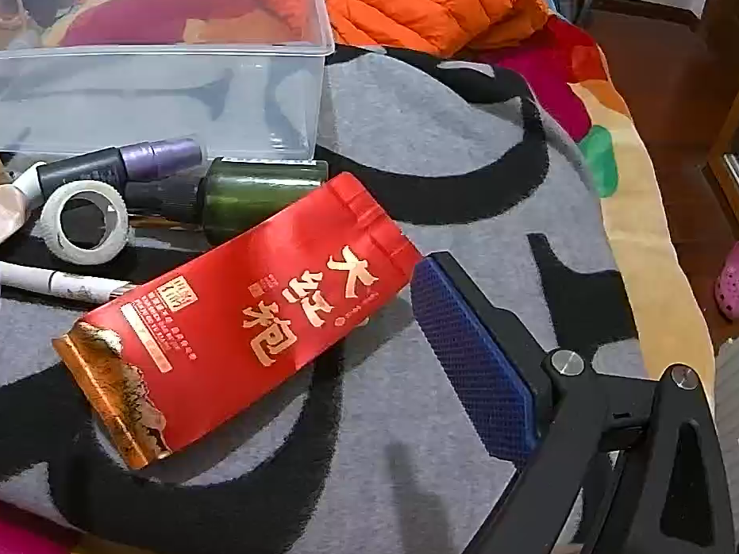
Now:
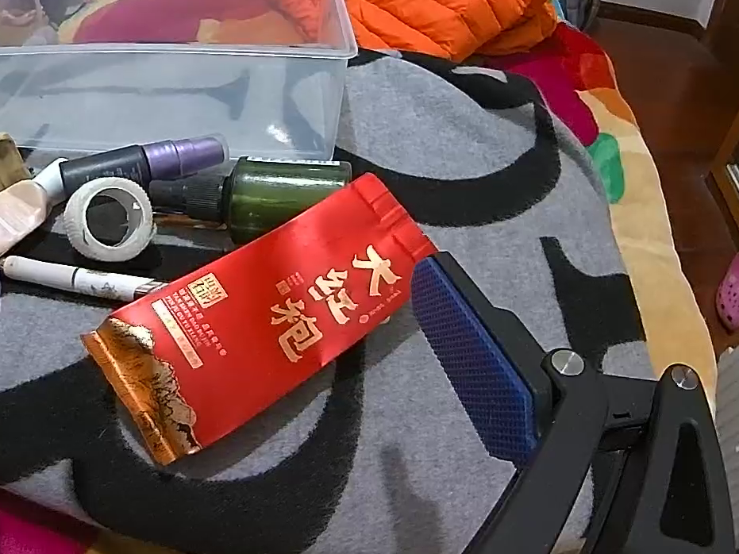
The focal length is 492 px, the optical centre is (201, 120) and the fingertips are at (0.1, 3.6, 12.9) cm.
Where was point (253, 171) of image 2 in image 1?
[229, 171]
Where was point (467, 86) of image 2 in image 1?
[453, 82]
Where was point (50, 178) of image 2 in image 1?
[28, 182]
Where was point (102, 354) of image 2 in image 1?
[74, 358]
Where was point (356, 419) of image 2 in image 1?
[334, 423]
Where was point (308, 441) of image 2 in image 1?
[284, 446]
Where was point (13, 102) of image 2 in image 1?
out of view
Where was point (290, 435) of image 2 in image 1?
[266, 439]
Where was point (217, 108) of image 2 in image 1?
[198, 108]
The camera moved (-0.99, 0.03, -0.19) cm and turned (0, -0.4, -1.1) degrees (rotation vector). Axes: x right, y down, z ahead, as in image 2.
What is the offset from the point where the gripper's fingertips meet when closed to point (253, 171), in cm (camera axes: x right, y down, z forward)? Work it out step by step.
Same point in image 1: (229, 171)
Lens distortion: small
Corrected for the turn = (229, 171) rotated by (0, 0.4, 1.1) degrees = (231, 172)
Parallax in x = 231 − 253 = -22 px
Pixels from centre = 231 − 201 = 30 px
Depth = (focal length × move right − pixels from centre × move ahead) / parallax = (492 × (-0.99) − 30 × (-0.19)) / (-22) = (-487.08 − (-5.7)) / (-22) = -481.38 / (-22) = 21.9 cm
Right of the camera = (x − centre x) × depth / focal length = (253 − 201) × 21.9 / 492 = 2.3 cm
Down from the camera = (y − centre y) × depth / focal length = (171 − 120) × 21.9 / 492 = 2.3 cm
From the fingertips = (right, down, depth) − fingertips = (2.3, 2.3, 21.9) − (0.1, 3.6, 12.9) = (2.2, -1.3, 9.0) cm
Would the fingertips close on that exact spot? no
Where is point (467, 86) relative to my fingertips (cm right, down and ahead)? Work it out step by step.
Same point in image 1: (453, 82)
Lens distortion: too large to triangulate
Depth ≈ 30.1 cm
Right of the camera ≈ 18.3 cm
Down from the camera ≈ -2.3 cm
From the fingertips = (right, down, depth) − fingertips = (18.3, -2.3, 30.1) − (0.1, 3.6, 12.9) = (18.2, -5.9, 17.2) cm
Would the fingertips close on that exact spot? no
